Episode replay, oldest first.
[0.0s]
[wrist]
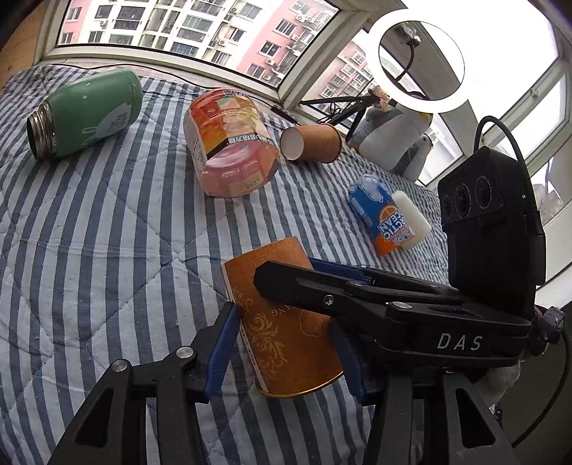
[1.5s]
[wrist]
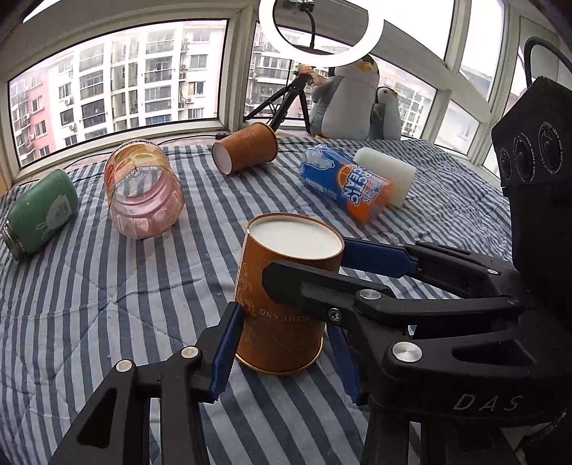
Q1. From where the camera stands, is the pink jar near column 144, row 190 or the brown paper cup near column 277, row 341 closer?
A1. The brown paper cup.

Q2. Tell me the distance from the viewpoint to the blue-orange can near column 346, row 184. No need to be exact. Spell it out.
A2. Twenty-eight centimetres.

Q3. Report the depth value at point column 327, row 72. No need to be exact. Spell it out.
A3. Fifty-five centimetres.

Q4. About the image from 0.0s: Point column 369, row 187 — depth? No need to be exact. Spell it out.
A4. Thirty-four centimetres.

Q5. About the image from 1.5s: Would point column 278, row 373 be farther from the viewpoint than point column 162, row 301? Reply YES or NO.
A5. NO.

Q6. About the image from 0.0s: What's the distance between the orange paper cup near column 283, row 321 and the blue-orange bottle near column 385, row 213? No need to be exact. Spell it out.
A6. Twenty-eight centimetres.

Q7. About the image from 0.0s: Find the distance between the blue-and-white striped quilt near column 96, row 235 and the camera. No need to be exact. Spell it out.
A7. Fourteen centimetres.

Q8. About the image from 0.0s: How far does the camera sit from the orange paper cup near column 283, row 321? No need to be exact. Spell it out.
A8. Eleven centimetres.

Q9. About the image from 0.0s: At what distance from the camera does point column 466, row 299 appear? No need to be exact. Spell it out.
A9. Nine centimetres.

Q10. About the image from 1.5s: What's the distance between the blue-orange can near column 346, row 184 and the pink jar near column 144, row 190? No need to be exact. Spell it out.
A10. Twenty-three centimetres.

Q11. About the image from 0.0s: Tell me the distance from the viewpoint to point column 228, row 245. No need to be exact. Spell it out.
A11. Twenty centimetres.

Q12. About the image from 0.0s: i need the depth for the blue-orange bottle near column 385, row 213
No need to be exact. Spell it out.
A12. Thirty-three centimetres.

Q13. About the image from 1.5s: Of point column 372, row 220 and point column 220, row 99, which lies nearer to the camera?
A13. Point column 372, row 220.

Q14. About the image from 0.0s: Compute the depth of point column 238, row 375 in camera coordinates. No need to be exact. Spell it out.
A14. Fourteen centimetres.

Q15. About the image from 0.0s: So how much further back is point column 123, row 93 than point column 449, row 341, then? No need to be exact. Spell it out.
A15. Ten centimetres.

